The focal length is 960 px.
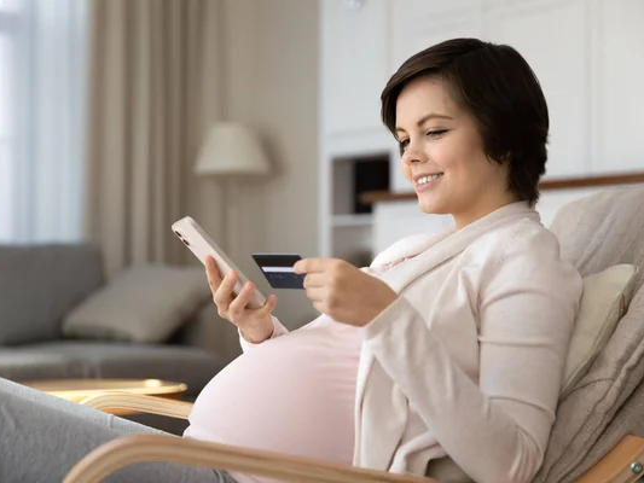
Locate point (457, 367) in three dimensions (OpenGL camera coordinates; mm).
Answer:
(167, -156, -1185)

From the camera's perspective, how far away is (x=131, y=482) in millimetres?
1246

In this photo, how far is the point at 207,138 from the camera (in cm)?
549

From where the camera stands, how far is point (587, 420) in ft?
4.33

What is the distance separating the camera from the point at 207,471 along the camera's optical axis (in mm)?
1332

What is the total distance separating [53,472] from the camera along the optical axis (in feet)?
4.09

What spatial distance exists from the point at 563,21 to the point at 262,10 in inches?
100

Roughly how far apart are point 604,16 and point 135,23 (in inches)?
106

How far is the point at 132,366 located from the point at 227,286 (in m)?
2.55

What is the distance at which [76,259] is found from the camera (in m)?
4.68

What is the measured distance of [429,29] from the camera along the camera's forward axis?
4.47m

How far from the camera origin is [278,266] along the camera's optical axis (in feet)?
4.34

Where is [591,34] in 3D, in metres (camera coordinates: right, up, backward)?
(1.09, 0.84, -3.89)

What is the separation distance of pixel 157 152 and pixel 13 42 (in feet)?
3.27

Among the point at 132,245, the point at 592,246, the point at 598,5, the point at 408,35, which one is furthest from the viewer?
the point at 132,245

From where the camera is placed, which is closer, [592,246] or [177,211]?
[592,246]

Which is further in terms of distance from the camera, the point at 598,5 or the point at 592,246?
the point at 598,5

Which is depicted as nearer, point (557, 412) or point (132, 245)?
point (557, 412)

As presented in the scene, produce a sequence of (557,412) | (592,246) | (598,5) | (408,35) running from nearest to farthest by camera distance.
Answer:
(557,412), (592,246), (598,5), (408,35)

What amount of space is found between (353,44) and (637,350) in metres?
3.73

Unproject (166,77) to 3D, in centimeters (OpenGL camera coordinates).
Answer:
(-91, 95, -562)

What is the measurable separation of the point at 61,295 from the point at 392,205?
1.61 meters

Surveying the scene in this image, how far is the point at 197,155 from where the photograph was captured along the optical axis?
5.81 meters
